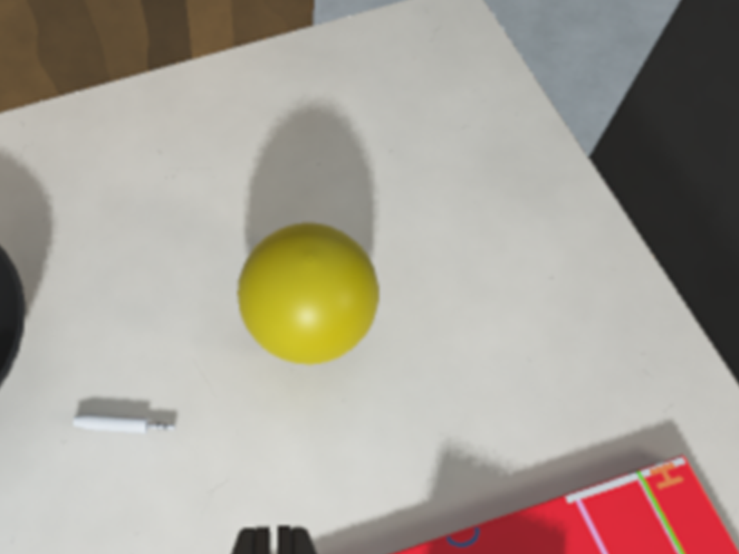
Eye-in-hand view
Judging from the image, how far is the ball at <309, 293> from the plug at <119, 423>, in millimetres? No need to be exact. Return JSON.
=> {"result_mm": 116}
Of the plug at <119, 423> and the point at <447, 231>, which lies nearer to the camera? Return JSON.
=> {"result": "plug at <119, 423>"}
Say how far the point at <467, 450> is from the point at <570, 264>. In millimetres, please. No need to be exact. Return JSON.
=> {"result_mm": 121}
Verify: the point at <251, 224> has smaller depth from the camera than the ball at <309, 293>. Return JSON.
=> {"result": false}
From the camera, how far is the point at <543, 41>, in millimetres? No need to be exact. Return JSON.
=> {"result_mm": 1475}
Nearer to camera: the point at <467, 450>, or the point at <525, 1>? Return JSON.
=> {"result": "point at <467, 450>"}
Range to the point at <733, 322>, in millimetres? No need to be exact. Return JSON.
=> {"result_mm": 745}
